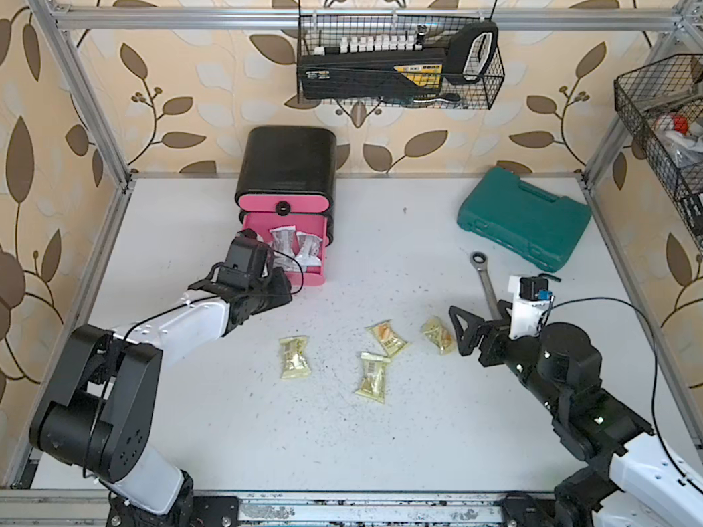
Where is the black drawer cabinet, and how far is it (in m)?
(294, 169), 1.013 m
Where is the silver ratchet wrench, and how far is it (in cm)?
(478, 259), 106.6 cm
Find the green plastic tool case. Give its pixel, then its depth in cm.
(544, 225), 109.2 cm
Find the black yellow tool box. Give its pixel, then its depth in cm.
(395, 73), 84.2 cm
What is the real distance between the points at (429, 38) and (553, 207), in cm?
47.8
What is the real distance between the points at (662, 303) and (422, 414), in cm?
56.6
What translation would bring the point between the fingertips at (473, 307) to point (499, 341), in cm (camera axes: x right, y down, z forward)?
0.6, 3.2, -10.3
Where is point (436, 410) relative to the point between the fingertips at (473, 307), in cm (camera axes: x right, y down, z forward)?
-4.9, 19.2, 5.7
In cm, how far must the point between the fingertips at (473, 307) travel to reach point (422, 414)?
21.8
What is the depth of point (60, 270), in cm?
101.0
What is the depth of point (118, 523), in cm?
75.0
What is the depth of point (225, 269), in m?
0.741
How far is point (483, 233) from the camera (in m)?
1.073
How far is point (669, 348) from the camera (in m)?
0.987
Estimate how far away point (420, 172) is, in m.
1.253
